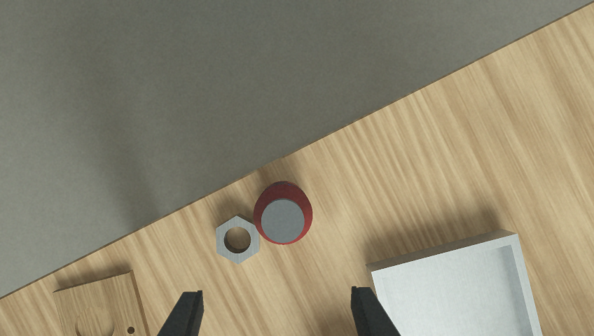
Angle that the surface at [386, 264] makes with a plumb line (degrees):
1
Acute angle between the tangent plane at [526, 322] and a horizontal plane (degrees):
90
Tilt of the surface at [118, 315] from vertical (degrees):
90
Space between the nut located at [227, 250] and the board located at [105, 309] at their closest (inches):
3.3
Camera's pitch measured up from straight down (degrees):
2
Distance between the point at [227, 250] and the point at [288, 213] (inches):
4.6
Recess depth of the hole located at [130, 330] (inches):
0.2
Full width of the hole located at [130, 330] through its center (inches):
0.3
